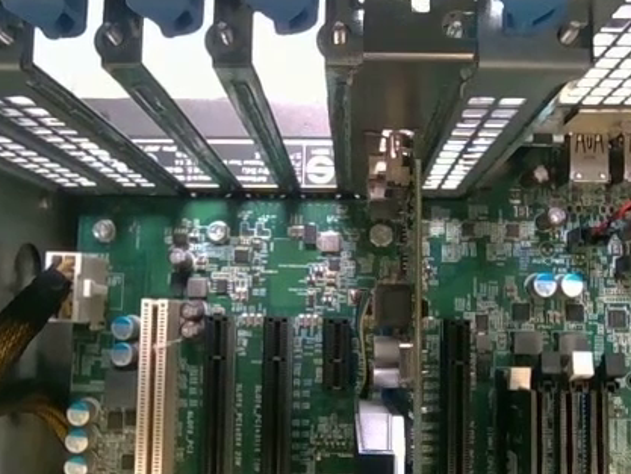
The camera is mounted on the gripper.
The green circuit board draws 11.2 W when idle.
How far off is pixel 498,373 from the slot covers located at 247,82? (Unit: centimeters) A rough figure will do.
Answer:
14 centimetres
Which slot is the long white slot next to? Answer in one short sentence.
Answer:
The long white slot is next to a long black slot on its right.
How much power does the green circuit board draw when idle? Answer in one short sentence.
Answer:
The green circuit board draws 11.2 W when idle.
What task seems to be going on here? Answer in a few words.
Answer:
Working inside a desktop computer
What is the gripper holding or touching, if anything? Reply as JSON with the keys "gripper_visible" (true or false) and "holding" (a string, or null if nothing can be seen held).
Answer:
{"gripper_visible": false, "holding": null}
